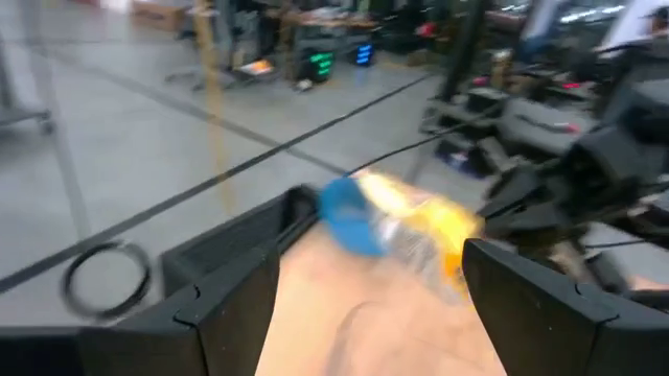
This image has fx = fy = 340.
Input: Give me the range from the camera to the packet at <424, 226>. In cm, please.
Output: 25.4 cm
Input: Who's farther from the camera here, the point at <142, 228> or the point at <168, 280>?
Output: The point at <142, 228>
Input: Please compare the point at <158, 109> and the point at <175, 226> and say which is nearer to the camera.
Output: The point at <175, 226>
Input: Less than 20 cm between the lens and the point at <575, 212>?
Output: No
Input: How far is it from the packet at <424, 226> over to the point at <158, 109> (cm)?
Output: 318.3 cm
